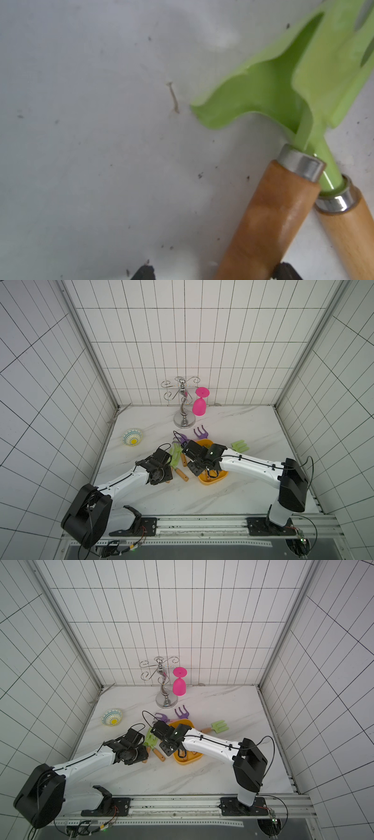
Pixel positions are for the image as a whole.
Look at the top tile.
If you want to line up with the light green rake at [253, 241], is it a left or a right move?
right
